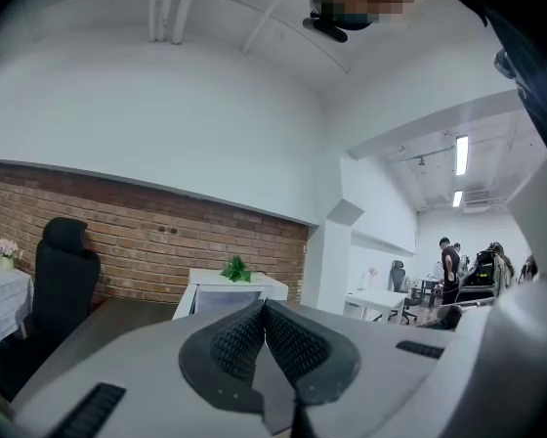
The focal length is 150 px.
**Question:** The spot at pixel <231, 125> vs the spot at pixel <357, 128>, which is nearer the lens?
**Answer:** the spot at pixel <231, 125>

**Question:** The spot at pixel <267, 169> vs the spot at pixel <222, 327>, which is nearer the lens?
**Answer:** the spot at pixel <222, 327>

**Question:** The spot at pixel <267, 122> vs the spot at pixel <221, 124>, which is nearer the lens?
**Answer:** the spot at pixel <221, 124>

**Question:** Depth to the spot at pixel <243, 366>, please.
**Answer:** 6.6 centimetres

